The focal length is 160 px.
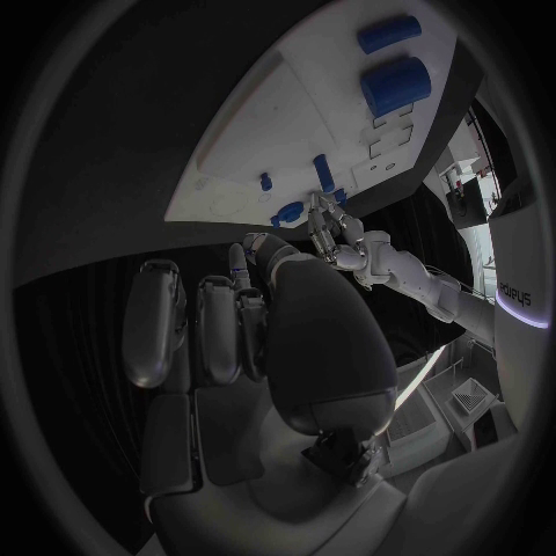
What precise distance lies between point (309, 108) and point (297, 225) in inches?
14.90

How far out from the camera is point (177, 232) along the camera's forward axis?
0.795 ft

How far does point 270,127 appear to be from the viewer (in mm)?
108

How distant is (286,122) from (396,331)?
57.38 inches

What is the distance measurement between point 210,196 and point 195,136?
84 mm

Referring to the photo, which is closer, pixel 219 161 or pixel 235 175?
pixel 219 161

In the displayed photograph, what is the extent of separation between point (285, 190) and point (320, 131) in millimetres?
115

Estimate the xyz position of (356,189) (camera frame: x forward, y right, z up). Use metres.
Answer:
(0.325, 0.200, 0.171)

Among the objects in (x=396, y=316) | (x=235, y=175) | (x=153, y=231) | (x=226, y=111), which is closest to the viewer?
(x=226, y=111)

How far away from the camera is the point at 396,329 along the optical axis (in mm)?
1033

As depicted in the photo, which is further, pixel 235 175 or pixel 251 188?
pixel 251 188

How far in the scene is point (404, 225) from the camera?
1.009 m

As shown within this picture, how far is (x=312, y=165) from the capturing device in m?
0.180

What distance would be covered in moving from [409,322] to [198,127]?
161.6 centimetres

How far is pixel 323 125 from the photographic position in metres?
0.121

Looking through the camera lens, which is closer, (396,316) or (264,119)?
(264,119)

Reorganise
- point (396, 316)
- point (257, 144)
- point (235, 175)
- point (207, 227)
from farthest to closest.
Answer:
point (396, 316), point (207, 227), point (235, 175), point (257, 144)

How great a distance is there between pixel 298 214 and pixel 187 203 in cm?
23.3

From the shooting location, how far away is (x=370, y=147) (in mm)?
151

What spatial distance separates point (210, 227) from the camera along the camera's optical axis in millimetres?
284

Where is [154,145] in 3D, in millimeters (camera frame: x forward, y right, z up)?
(92, -103, 92)

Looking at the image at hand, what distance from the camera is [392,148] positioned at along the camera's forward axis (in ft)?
0.588

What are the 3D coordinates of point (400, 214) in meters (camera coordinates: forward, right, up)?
(0.999, 1.046, 0.413)
